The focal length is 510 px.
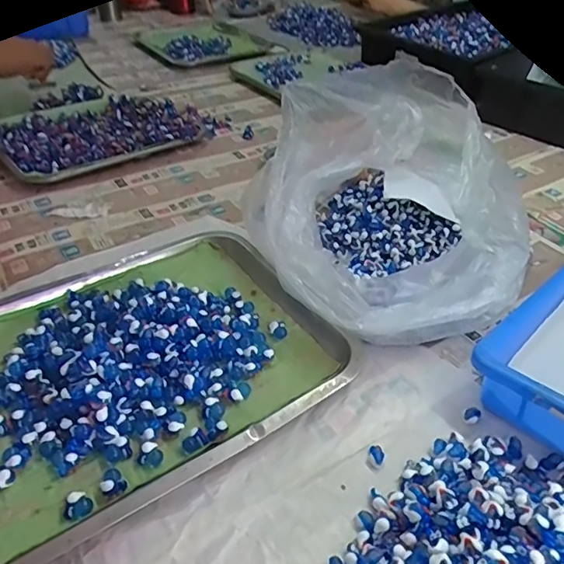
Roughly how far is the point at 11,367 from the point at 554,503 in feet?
1.41

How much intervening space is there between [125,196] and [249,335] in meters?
0.32

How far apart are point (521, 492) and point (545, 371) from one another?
0.16m

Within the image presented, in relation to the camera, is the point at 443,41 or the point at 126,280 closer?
the point at 126,280

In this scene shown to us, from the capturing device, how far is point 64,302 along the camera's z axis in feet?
1.66

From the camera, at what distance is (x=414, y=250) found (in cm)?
57.3

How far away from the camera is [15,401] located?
0.41 metres

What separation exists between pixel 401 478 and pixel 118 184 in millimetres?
542

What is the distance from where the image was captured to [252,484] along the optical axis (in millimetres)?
372

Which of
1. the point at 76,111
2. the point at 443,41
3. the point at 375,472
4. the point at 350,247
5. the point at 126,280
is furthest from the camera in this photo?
the point at 443,41

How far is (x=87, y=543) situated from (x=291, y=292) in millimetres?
245

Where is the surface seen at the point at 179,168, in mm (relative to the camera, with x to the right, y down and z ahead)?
(-150, -167, 748)

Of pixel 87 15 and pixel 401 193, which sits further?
pixel 87 15

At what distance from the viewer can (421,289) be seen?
447 millimetres

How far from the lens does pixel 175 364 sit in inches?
17.16

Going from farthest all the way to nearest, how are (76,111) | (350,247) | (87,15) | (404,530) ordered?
(87,15) > (76,111) > (350,247) > (404,530)

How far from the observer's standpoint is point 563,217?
67.3 cm

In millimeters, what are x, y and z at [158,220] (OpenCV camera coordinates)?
(-159, -79, 652)

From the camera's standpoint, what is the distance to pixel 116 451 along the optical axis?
14.98 inches

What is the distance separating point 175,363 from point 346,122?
33.6 cm

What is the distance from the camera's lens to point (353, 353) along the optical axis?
1.453ft

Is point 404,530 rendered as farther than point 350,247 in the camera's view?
No

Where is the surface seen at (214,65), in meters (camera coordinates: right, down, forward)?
(-0.152, -0.489, 1.148)
